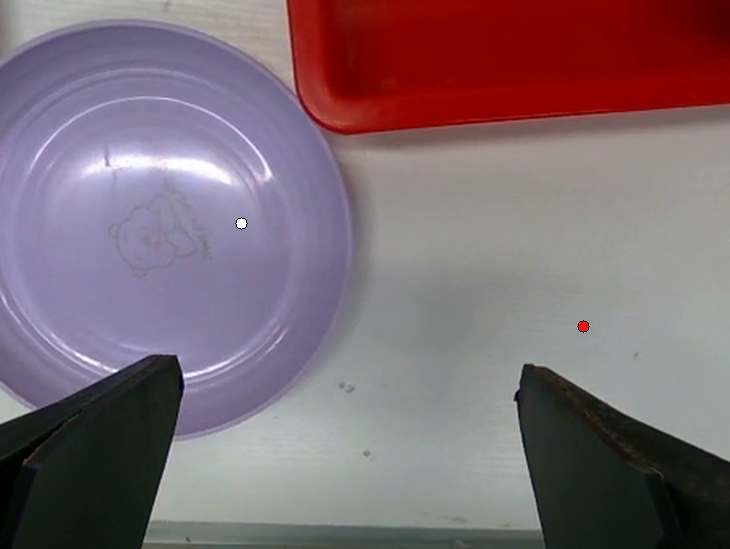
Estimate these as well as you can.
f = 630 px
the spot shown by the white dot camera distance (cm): 32.2
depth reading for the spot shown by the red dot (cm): 34.6
